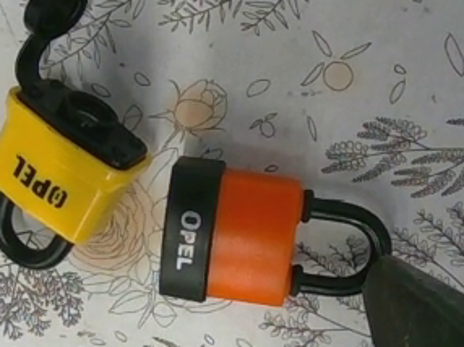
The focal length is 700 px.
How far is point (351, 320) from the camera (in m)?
0.242
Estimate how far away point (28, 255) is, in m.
0.255
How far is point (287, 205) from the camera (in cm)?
21.9
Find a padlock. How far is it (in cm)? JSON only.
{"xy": [239, 211], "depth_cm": 21.9}
